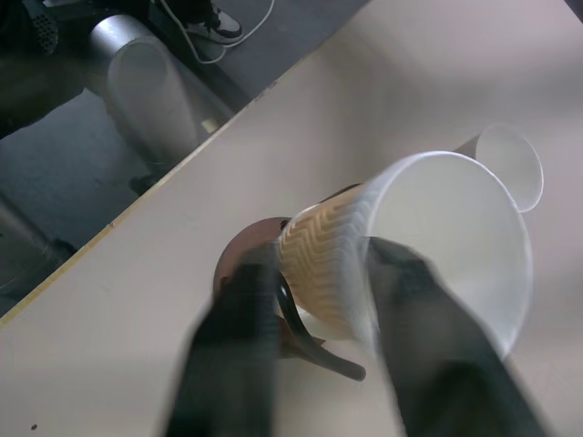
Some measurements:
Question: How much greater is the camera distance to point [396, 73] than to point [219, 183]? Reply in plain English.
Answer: Relative to the camera, point [396, 73] is deeper than point [219, 183] by 92 mm.

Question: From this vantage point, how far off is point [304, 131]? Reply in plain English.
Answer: Point [304, 131] has a depth from the camera of 319 mm.

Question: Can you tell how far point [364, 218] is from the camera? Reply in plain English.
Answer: The depth of point [364, 218] is 104 mm.

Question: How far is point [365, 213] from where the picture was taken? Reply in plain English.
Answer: Point [365, 213] appears at a camera distance of 105 mm.

